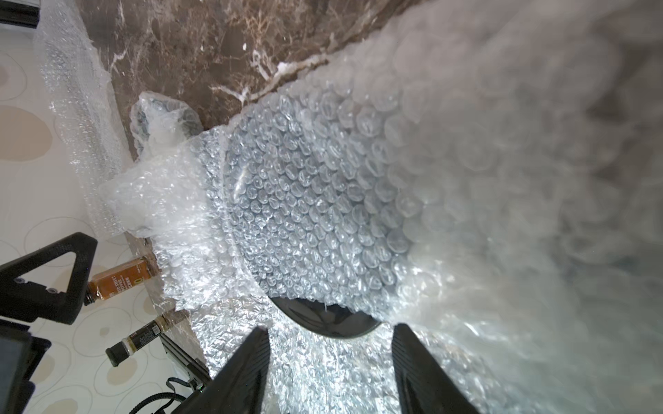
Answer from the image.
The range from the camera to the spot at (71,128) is 43.5 cm.
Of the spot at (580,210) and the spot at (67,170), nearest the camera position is the spot at (580,210).
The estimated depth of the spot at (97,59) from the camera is 33.4 cm.
